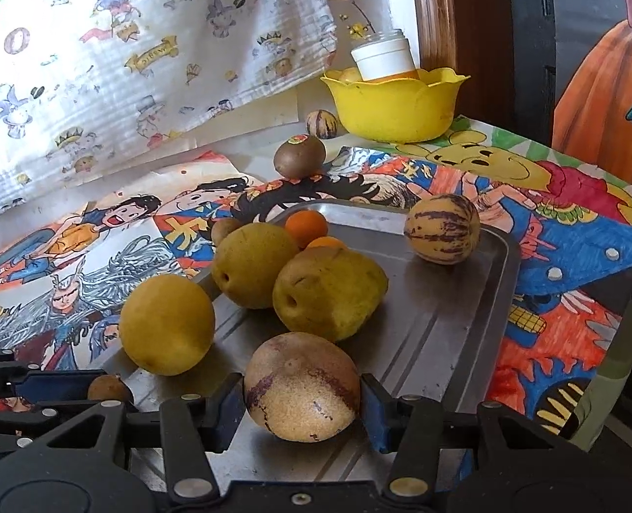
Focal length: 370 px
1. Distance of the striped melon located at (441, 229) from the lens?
22.4cm.
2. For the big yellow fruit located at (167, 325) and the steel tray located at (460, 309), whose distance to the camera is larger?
The steel tray.
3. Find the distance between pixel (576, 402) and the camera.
14.2cm.
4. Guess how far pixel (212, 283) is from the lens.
25.5cm.
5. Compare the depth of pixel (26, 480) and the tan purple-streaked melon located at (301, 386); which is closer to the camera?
Pixel (26, 480).
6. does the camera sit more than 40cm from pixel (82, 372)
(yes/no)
No.
